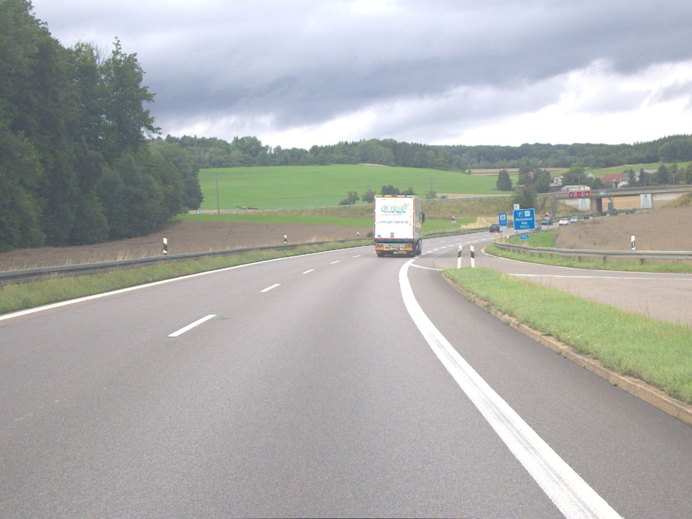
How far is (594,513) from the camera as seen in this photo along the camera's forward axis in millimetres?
8285

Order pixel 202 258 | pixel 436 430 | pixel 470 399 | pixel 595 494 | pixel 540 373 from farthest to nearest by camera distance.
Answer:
pixel 202 258, pixel 540 373, pixel 470 399, pixel 436 430, pixel 595 494

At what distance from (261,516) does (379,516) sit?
0.64 m

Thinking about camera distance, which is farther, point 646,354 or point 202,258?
point 202,258

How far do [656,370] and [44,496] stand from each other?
7487 millimetres

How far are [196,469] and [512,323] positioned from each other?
16597 millimetres

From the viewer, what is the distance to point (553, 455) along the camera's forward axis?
10.4 m

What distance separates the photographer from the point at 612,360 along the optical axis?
16.6m

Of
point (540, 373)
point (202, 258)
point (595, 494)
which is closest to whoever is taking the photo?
point (595, 494)

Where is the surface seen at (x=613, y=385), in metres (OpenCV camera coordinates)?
(2.70, 1.27, 14.99)

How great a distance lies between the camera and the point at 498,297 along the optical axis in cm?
3201

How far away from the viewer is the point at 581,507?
8.49 m

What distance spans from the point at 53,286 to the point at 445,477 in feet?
81.0

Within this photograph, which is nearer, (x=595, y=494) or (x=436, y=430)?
(x=595, y=494)

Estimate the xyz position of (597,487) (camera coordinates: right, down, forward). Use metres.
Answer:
(1.55, 1.40, 9.16)

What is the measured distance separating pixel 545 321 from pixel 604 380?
23.6ft

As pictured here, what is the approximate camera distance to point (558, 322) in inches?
857

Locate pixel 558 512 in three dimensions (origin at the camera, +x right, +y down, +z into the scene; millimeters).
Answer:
(1190, 1408, 8296)

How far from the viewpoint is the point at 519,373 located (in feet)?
54.8

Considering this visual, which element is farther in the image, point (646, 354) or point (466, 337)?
point (466, 337)

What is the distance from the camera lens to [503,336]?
2240cm

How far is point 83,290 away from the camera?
3532cm

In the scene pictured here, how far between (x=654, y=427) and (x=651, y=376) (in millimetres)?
2553
